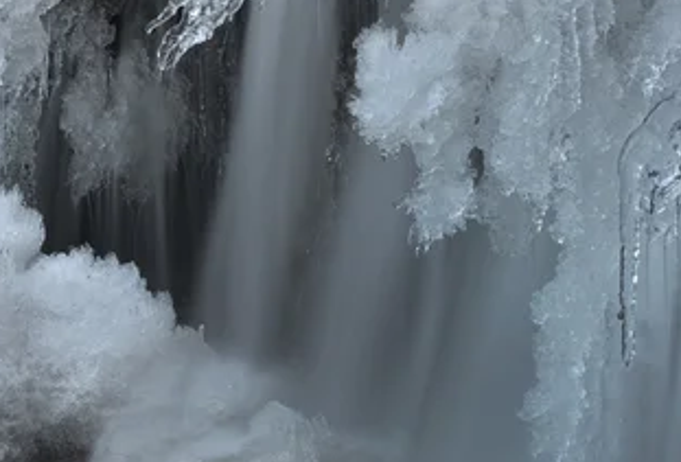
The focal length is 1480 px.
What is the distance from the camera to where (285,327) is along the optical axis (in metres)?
3.08

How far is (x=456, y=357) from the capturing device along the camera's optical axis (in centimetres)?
283

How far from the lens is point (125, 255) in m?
3.21

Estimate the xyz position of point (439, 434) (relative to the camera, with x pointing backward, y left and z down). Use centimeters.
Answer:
(-283, -19, 39)

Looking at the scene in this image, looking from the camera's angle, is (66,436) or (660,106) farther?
(66,436)

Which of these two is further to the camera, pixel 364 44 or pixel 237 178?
pixel 237 178

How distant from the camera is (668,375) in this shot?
2.48m

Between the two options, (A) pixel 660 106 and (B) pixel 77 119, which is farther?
(B) pixel 77 119

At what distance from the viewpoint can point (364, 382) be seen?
294 cm

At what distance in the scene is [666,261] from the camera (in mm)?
2398

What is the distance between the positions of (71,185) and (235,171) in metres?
0.35

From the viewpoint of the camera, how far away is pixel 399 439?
2.85m

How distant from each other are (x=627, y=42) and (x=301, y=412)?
108 cm

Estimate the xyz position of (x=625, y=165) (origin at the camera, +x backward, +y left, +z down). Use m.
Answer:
(-2.23, -0.43, -0.10)

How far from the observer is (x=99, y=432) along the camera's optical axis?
2.79 metres

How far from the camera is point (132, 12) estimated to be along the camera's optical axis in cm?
302

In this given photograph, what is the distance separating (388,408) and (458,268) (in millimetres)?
311

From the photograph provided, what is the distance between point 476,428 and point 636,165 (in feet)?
2.53

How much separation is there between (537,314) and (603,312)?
106 millimetres

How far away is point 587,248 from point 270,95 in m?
0.89

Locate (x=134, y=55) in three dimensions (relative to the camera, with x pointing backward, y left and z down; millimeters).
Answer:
(-3049, 423, -360)
